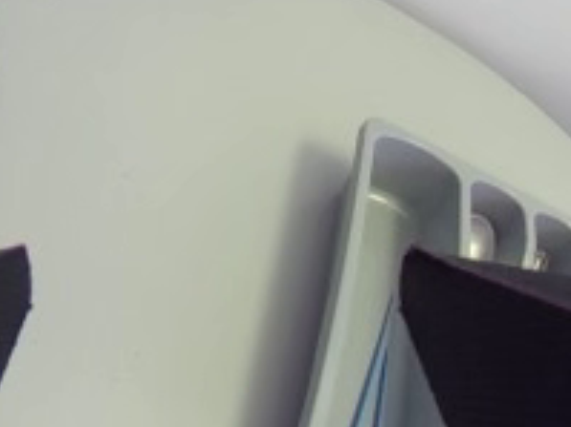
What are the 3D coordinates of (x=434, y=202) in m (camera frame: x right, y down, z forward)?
(0.113, -0.007, 0.486)

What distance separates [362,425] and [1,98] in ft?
1.026

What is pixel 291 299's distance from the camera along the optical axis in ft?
1.374

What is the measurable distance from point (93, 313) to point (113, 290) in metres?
0.020

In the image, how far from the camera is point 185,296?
38.4cm

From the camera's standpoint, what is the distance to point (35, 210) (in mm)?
369

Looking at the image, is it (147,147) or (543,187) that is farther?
(543,187)

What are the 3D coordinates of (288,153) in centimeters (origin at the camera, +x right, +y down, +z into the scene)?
(0.2, -4.5, 49.3)

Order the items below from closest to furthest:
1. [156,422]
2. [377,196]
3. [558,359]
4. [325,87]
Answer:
[558,359] → [156,422] → [377,196] → [325,87]

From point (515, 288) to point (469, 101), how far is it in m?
0.610

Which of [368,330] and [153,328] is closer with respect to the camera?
[153,328]

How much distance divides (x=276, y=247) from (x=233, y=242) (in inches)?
1.23

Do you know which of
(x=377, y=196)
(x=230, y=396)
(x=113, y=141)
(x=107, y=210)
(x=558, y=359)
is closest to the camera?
(x=558, y=359)

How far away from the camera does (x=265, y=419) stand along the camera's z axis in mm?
362

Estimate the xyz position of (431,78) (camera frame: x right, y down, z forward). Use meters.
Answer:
(0.151, -0.134, 0.648)

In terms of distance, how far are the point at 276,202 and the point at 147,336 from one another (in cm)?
14.6

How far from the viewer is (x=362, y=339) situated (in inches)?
16.59

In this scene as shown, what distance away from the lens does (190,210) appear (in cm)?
42.3

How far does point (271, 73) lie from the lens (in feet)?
1.771

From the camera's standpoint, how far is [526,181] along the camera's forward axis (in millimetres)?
618

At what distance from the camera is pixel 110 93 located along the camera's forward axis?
1.471 ft

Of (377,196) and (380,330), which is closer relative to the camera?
(380,330)

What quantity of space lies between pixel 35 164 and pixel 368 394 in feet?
0.827
